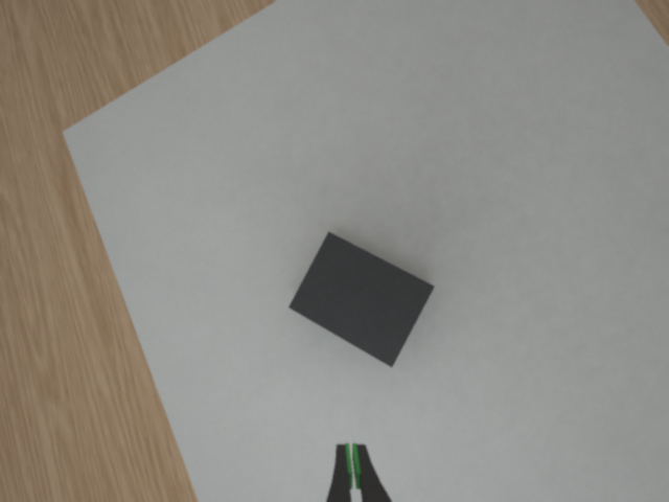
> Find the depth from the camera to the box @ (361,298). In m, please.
The depth is 0.225 m.
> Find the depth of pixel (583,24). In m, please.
The depth is 0.246 m.
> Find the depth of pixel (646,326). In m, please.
The depth is 0.222 m.
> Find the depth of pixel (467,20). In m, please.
The depth is 0.260 m.
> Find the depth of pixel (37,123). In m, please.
The depth is 0.320 m.
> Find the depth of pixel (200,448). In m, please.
The depth is 0.263 m.
